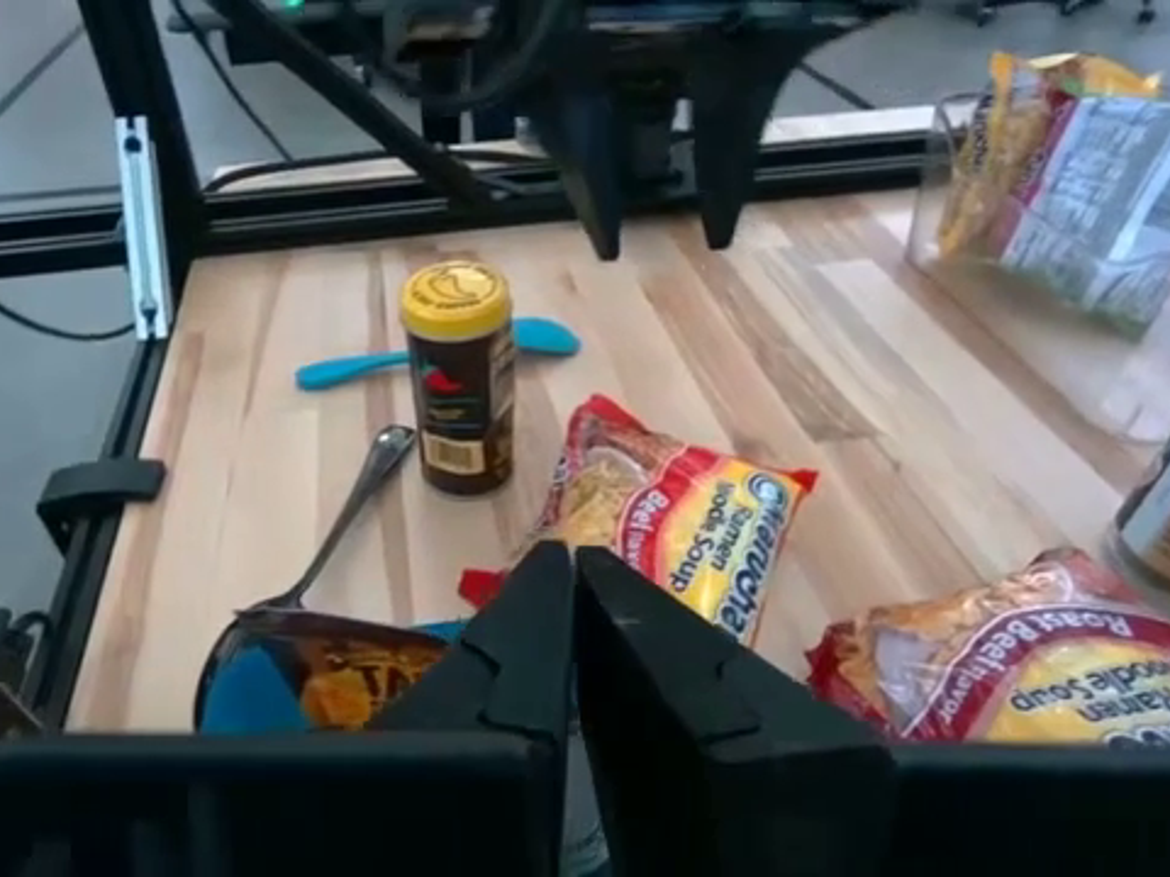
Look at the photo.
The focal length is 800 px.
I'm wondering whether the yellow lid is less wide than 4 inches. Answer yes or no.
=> yes
